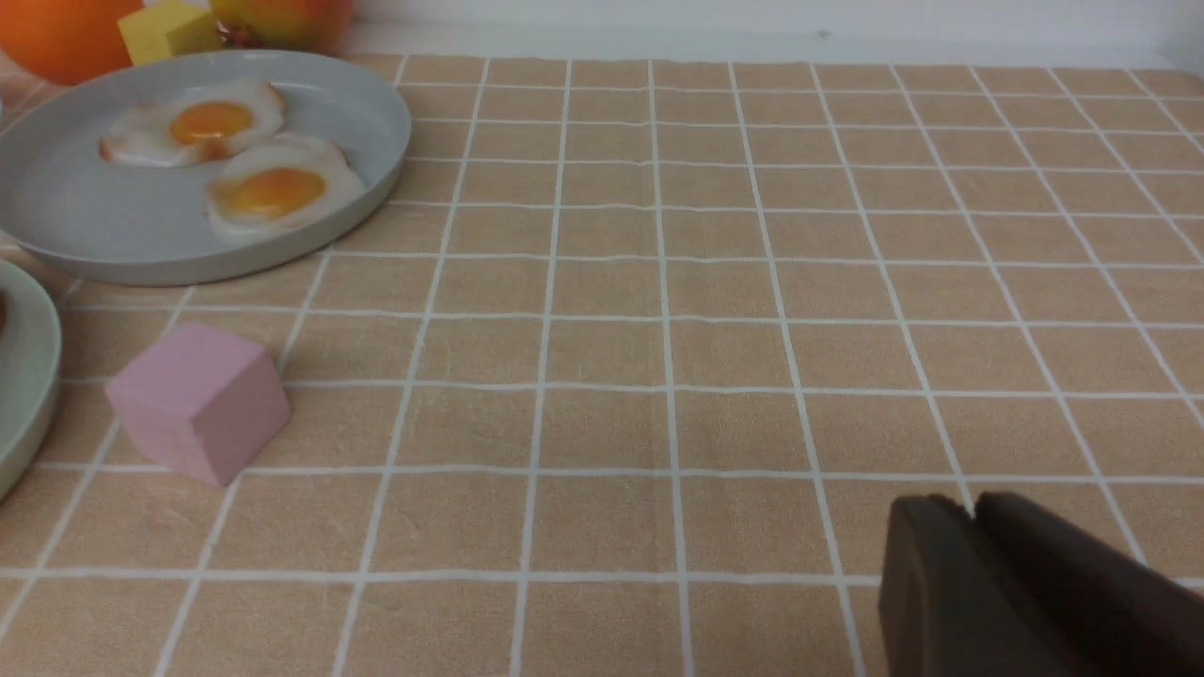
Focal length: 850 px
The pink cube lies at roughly 10.2 inches from the camera.
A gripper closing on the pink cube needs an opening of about 2.0 inches.
